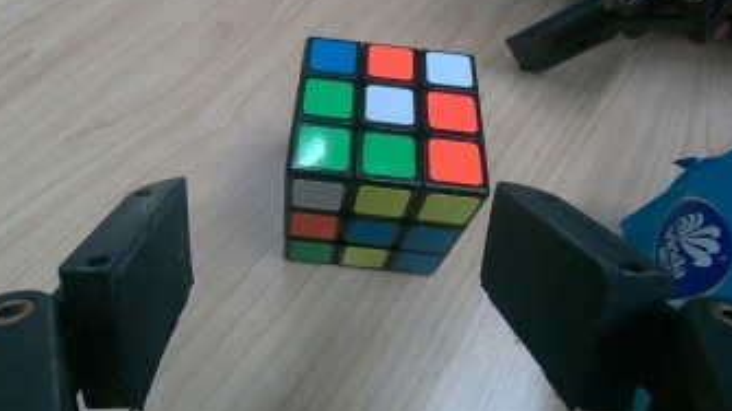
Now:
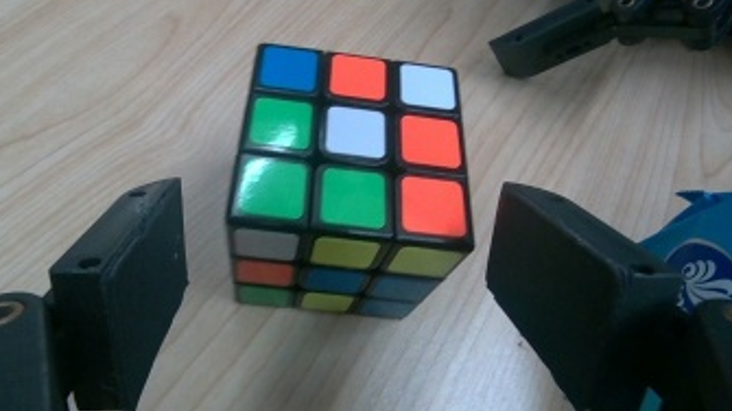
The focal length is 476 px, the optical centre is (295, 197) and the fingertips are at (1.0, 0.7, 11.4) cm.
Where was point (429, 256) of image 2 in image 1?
[452, 203]
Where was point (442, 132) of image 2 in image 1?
[462, 105]
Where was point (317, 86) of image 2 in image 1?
[357, 70]
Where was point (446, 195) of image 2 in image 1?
[466, 153]
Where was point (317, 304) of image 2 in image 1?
[356, 260]
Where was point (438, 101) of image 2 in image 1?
[458, 80]
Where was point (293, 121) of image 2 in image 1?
[338, 97]
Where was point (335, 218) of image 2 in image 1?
[374, 169]
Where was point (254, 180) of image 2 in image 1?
[308, 142]
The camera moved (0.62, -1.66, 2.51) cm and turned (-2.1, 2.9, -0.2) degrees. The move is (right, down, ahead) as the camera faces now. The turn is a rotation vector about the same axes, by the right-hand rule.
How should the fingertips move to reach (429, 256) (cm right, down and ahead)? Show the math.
Match in image 1: (452, 203)
Lens distortion: small
Without the rotation = (452, 203) rotated by (2.1, -2.9, 0.2) degrees = (426, 186)
Parallax in y = 186 - 256 = -70 px
Pixels from centre = 186 - 197 = -11 px
Depth = (focal length * move down - pixels from centre * move ahead) / parallax = (476 * (-1.66) - (-11) * 2.51) / (-70) = (-790.16 - (-27.61)) / (-70) = -762.55 / (-70) = 10.9 cm
Right of the camera = (x - centre x) * depth / focal length = (429 - 295) * 10.9 / 476 = 3.1 cm
Down from the camera = (y - centre y) * depth / focal length = (256 - 197) * 10.9 / 476 = 1.4 cm
From the fingertips = (right, down, depth) - fingertips = (3.1, 1.4, 10.9) - (1.0, 0.7, 11.4) = (2.1, 0.7, -0.5) cm
If I closed now, would that point be between the fingertips? maybe
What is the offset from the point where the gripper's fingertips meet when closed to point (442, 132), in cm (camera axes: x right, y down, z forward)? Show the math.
Match in image 1: (462, 105)
Lens distortion: small
Without the rotation = (462, 105) rotated by (2.1, -2.9, 0.2) degrees = (437, 89)
Parallax in y = 89 - 132 = -43 px
Pixels from centre = 89 - 197 = -108 px
Depth = (focal length * move down - pixels from centre * move ahead) / parallax = (476 * (-1.66) - (-108) * 2.51) / (-43) = (-790.16 - (-271.08)) / (-43) = -519.08 / (-43) = 12.1 cm
Right of the camera = (x - centre x) * depth / focal length = (442 - 295) * 12.1 / 476 = 3.7 cm
Down from the camera = (y - centre y) * depth / focal length = (132 - 197) * 12.1 / 476 = -1.7 cm
From the fingertips = (right, down, depth) - fingertips = (3.7, -1.7, 12.1) - (1.0, 0.7, 11.4) = (2.7, -2.4, 0.7) cm
If I closed now, would that point be between the fingertips? no
